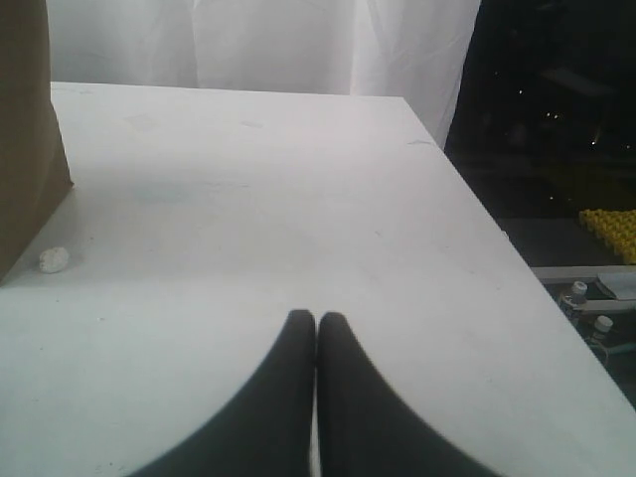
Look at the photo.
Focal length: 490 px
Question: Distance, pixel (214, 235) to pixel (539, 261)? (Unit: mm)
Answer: 1377 millimeters

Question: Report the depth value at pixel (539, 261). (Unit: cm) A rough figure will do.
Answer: 155 centimeters

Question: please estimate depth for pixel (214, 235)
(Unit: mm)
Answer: 426 millimeters

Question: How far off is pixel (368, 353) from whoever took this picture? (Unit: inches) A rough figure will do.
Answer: 13 inches

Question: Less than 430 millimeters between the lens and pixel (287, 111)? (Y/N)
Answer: N

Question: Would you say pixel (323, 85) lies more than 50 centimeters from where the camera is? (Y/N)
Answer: Y

